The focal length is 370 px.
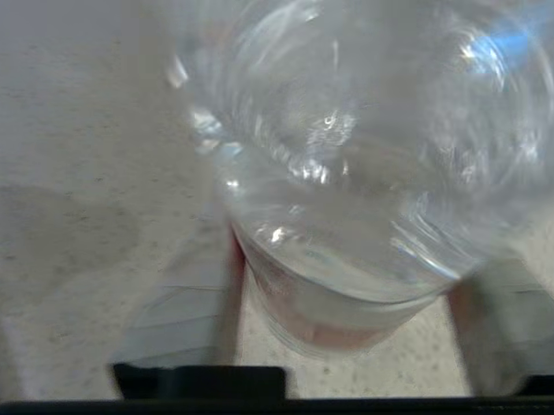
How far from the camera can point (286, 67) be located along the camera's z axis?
0.610 ft

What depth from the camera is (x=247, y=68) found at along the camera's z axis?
0.607ft

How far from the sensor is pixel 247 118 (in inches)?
7.12

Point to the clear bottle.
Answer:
[352,172]

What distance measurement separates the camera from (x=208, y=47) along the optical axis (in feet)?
0.617

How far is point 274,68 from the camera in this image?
185mm

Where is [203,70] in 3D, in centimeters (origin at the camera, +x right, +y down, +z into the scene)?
(-3.7, -6.9, 19.0)

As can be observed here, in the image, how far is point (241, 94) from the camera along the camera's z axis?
7.23 inches

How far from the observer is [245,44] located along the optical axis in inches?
7.34

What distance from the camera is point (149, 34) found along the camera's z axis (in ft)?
0.650
